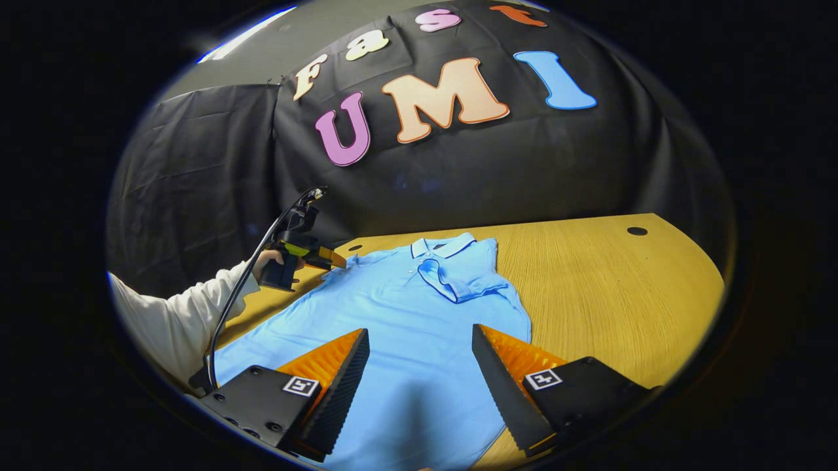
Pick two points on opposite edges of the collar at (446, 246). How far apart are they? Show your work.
True span ≈ 14.5 cm
Opposite edges: (411, 251), (470, 243)
Apparent span = sqrt((470 - 411)^2 + (251 - 243)^2) = 60 px
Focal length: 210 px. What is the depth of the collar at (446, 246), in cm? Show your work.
Depth = focal length * true span / apparent span = 210 * 14.5 / 60 = 50.8 cm
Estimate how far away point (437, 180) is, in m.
0.627
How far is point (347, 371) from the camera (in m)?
0.086
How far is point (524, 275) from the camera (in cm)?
30.5
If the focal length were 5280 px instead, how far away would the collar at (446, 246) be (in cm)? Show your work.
Depth = focal length * true span / apparent span = 5280 * 14.5 / 60 = 1276.0 cm
